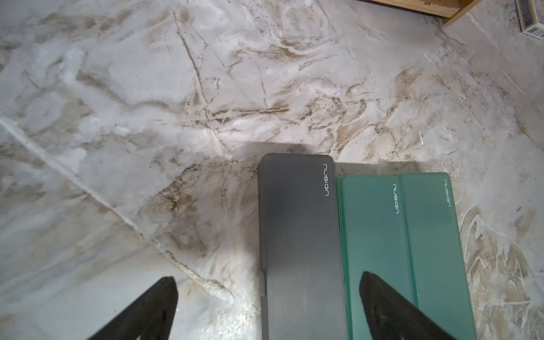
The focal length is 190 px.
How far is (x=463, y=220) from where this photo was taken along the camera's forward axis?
0.784 feet

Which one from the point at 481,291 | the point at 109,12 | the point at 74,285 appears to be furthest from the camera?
the point at 481,291

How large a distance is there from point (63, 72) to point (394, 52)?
347 mm

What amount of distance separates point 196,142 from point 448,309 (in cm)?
27.8

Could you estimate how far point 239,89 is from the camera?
187mm

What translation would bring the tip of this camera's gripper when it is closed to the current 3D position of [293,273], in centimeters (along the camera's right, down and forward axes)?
(1.9, 2.1, 5.5)

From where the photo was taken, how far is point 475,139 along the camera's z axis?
0.869 feet

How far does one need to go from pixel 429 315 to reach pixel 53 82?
14.49 inches

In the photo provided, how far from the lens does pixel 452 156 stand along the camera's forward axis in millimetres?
249

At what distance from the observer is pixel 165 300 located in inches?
3.29

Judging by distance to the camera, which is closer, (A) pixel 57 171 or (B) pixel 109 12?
(A) pixel 57 171

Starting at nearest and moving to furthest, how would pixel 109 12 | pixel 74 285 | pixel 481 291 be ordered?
pixel 74 285, pixel 109 12, pixel 481 291

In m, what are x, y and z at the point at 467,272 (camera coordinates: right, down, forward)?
(0.239, 0.107, 0.229)

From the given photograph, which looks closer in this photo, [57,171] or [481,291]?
[57,171]

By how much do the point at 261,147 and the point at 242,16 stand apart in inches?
5.22

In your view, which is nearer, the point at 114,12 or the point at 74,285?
the point at 74,285

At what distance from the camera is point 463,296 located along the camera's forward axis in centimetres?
18.9

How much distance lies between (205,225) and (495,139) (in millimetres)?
408

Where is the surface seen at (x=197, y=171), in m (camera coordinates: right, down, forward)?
(-0.063, -0.004, 0.167)

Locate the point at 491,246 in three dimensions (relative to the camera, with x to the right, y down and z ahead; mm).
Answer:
(287, 84, 245)

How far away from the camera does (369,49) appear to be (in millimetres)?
237

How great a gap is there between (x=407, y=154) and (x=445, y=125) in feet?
0.27

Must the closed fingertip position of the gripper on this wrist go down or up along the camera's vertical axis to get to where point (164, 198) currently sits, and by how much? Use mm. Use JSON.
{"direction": "up", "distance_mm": 33}

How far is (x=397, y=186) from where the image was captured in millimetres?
187

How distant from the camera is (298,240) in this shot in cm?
15.5

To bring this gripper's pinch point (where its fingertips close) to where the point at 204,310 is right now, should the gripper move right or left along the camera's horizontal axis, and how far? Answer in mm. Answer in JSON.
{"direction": "left", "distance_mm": 52}

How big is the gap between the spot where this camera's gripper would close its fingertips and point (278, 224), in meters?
0.06
